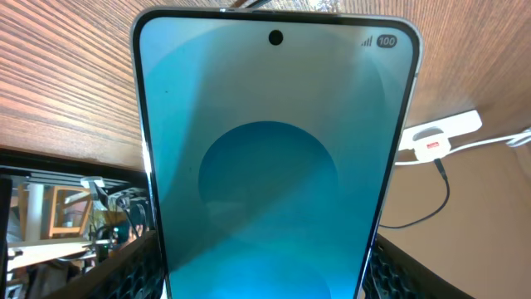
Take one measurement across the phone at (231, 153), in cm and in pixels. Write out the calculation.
Physical span ≈ 7.0 cm
Edge pixels: (144, 153), (394, 153)
Span in pixels = 394 − 144 = 250 px
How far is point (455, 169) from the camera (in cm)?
77.4
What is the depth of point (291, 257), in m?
0.087
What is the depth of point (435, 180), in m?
0.791
